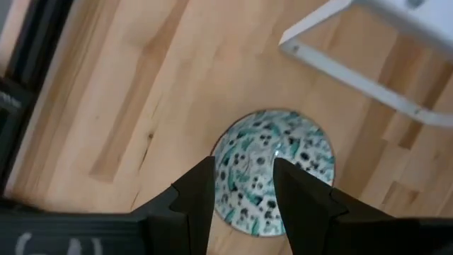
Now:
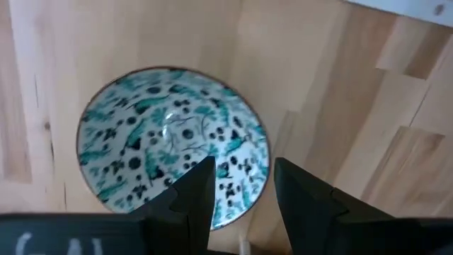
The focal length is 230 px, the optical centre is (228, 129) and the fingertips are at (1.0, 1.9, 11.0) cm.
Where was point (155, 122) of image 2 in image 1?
[242, 147]
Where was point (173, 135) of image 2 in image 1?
[249, 160]
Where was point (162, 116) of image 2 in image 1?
[248, 144]
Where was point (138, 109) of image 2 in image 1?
[238, 135]
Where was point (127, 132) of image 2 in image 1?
[226, 150]
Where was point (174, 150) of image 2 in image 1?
[247, 171]
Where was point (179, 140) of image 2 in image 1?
[253, 164]
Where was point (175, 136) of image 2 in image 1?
[251, 161]
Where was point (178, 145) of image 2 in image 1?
[251, 168]
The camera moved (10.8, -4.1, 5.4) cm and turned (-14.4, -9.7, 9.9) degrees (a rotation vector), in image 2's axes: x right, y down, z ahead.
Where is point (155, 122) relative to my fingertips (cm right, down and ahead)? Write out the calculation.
Same point in image 1: (242, 147)
Lens distortion: small
Corrected for the turn = (242, 147) rotated by (14.4, 9.7, -9.9) degrees = (280, 82)
Shift in x = 280 - 155 = 125 px
Pixels from centre = 280 - 228 = 52 px
Depth = (focal length × move right - pixels from centre × move ahead) / shift = (230 × 10.8 - 52 × 5.4) / 125 = (2484 - 280.8) / 125 = 2203.2 / 125 = 17.6 cm
Right of the camera = (x - centre x) × depth / focal length = (155 - 228) × 17.6 / 230 = -5.6 cm
Down from the camera = (y - centre y) × depth / focal length = (122 - 129) × 17.6 / 230 = -0.5 cm
From the fingertips = (right, down, depth) - fingertips = (-5.6, -0.5, 17.6) - (1.0, 1.9, 11.0) = (-6.6, -2.4, 6.6) cm
Would the fingertips close on that exact spot? no
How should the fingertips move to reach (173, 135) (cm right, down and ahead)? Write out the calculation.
Same point in image 1: (249, 160)
Lens distortion: small
Corrected for the turn = (249, 160) rotated by (14.4, 9.7, -9.9) degrees = (289, 94)
Shift in x = 289 - 173 = 116 px
Pixels from centre = 289 - 228 = 61 px
Depth = (focal length × move right - pixels from centre × move ahead) / shift = (230 × 10.8 - 61 × 5.4) / 116 = (2484 - 329.4) / 116 = 2154.6 / 116 = 18.6 cm
Right of the camera = (x - centre x) × depth / focal length = (173 - 228) × 18.6 / 230 = -4.4 cm
Down from the camera = (y - centre y) × depth / focal length = (135 - 129) × 18.6 / 230 = 0.5 cm
From the fingertips = (right, down, depth) - fingertips = (-4.4, 0.5, 18.6) - (1.0, 1.9, 11.0) = (-5.4, -1.4, 7.6) cm
Would the fingertips close on that exact spot? no
